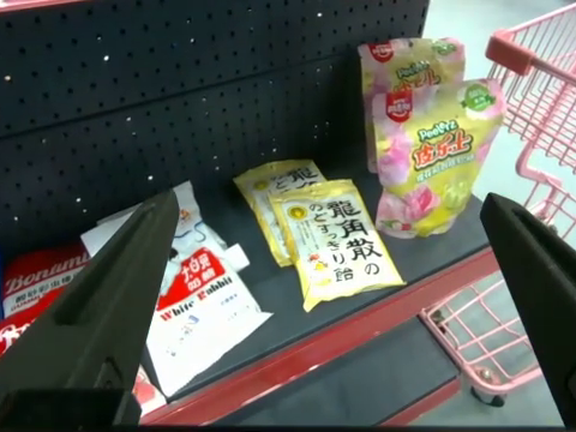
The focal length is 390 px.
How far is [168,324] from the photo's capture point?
0.429 metres

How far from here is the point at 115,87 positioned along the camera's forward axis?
465 millimetres

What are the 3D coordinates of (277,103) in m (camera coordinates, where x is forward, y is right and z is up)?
(0.577, -0.015, 0.163)

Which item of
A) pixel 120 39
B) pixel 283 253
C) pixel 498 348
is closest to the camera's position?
pixel 120 39

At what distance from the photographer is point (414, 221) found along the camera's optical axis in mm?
525

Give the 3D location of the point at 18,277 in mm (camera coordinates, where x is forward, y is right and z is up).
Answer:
(501, -338, -78)

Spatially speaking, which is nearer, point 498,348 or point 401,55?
point 401,55

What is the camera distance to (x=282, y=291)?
1.606 ft

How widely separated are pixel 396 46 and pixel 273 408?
0.683 metres

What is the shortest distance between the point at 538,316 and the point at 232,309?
384 millimetres

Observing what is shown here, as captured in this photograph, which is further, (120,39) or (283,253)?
(283,253)

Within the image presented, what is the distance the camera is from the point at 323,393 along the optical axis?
0.786 metres

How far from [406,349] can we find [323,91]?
578mm

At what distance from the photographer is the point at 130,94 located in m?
0.476

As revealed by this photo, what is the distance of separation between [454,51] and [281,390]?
2.256 feet

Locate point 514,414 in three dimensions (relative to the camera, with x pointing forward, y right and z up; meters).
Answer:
(0.860, 0.514, -0.452)

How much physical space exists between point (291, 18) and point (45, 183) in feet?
1.222

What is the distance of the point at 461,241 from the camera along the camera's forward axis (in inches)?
21.42

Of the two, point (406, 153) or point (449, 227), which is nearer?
point (406, 153)

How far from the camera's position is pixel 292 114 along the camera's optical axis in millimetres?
600

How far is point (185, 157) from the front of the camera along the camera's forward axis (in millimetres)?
565

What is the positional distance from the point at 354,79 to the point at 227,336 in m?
0.422

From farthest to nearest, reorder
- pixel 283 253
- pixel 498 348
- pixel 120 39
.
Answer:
pixel 498 348 > pixel 283 253 > pixel 120 39
